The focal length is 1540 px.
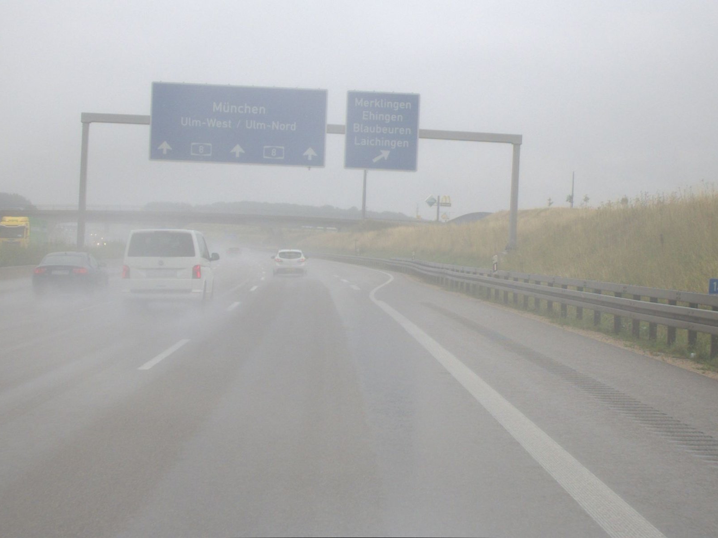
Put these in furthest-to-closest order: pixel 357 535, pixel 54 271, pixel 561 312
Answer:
pixel 54 271, pixel 561 312, pixel 357 535

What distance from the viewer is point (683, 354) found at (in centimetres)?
2267

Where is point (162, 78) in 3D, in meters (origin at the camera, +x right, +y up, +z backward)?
(-10.15, 9.80, -79.31)

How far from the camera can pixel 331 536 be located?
8262 mm

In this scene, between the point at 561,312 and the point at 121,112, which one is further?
the point at 121,112

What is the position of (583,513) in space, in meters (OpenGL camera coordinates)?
(1.32, -1.43, -9.06)

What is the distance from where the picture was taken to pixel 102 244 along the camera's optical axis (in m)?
79.4

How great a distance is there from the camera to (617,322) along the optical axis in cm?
3029

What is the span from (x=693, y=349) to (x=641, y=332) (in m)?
5.00

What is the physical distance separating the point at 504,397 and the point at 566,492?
6219 mm

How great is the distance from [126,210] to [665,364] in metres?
61.3

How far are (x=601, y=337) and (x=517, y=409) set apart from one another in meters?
12.3

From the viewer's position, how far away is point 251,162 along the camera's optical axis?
79.7 meters

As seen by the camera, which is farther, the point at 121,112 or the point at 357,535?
the point at 121,112

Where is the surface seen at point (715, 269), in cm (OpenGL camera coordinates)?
(581, -1, -2512)

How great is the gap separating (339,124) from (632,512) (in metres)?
71.3

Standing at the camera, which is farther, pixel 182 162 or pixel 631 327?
pixel 182 162

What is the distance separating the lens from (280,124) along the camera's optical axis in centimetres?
7992

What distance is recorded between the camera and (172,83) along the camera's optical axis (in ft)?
261

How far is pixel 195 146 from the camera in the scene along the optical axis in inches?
3143

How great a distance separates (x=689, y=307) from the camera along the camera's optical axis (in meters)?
25.1

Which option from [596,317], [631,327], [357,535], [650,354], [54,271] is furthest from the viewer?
[54,271]

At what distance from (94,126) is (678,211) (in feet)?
188
